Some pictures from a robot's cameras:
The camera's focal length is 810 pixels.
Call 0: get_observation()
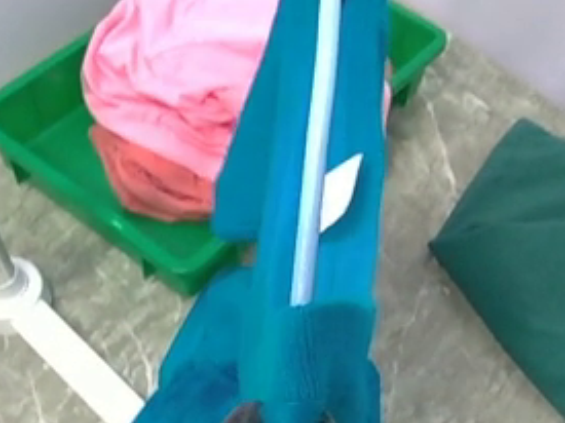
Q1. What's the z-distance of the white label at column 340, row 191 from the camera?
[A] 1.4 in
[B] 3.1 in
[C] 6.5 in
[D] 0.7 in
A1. C

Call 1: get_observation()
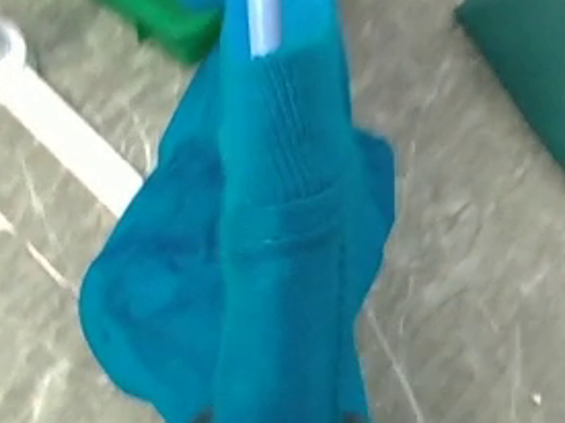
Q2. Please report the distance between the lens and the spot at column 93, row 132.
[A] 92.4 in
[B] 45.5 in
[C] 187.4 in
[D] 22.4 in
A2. D

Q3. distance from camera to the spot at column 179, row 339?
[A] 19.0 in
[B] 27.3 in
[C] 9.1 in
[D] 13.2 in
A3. A

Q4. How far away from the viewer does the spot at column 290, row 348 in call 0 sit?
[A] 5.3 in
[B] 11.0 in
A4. A

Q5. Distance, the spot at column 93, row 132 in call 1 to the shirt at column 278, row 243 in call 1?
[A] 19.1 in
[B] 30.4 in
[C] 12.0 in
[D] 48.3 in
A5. A

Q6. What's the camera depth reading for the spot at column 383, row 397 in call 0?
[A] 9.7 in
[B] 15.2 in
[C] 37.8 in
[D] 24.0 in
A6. D

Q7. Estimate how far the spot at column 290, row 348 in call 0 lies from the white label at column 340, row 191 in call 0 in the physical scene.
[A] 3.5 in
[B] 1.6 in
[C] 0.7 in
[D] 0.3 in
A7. B

